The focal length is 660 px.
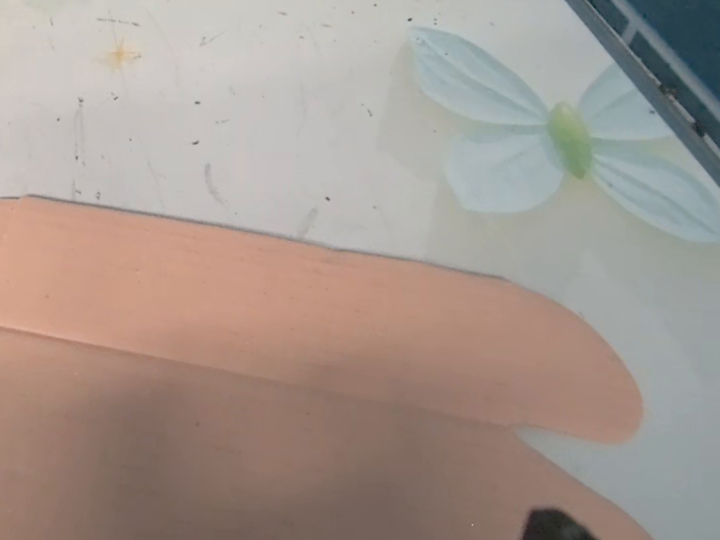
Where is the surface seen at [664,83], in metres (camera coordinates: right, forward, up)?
(0.139, 0.360, 0.087)

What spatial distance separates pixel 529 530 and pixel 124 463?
0.323 ft

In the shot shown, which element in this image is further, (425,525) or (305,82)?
(305,82)

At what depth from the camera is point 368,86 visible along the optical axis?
0.25 m

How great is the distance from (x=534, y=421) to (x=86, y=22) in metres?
0.20

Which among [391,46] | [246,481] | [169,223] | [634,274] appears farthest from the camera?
[391,46]

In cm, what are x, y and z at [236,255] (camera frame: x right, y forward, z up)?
(-3.8, 19.9, 0.4)

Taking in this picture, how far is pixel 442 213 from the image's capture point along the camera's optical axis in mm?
227

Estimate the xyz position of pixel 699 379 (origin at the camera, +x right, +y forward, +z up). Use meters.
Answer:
(0.087, 0.218, -0.025)

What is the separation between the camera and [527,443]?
0.20 m

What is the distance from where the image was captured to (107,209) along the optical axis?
0.649ft

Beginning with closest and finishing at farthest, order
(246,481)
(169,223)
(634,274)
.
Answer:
(246,481)
(169,223)
(634,274)

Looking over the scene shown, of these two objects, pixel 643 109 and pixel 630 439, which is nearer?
pixel 630 439

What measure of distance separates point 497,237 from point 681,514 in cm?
7.8

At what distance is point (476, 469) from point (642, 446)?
0.149 feet

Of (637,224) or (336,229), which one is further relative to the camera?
(637,224)

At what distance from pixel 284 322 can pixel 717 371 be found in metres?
0.12

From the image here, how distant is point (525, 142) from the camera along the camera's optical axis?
25.2 cm

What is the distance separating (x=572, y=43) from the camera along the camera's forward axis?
286 mm

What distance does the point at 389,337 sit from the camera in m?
0.20

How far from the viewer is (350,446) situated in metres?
0.18

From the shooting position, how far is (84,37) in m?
0.23

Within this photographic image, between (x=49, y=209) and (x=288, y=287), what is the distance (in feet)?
0.25
